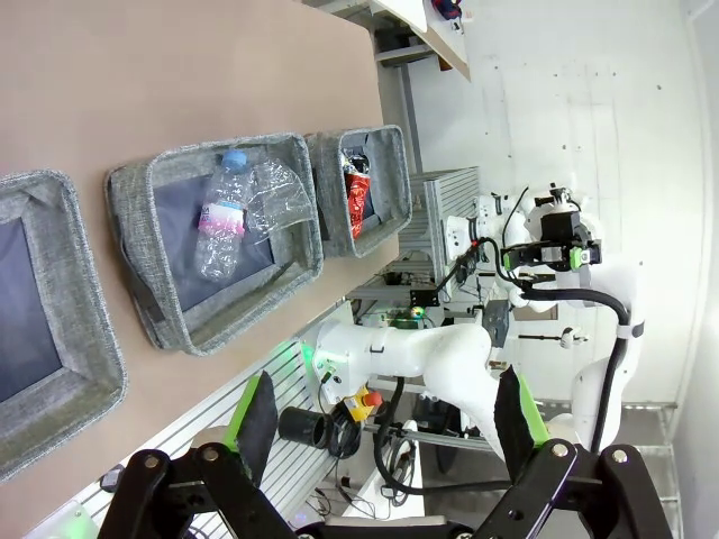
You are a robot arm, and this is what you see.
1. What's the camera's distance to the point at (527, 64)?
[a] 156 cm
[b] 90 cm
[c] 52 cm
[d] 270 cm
[d]
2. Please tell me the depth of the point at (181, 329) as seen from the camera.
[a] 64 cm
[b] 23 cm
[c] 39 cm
[c]
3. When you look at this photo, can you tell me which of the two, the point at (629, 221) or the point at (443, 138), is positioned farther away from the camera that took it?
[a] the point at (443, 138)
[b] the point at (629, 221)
[a]
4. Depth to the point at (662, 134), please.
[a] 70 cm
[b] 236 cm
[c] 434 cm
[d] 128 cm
[b]
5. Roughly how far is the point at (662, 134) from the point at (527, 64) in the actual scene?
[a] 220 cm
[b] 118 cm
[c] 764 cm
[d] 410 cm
[b]
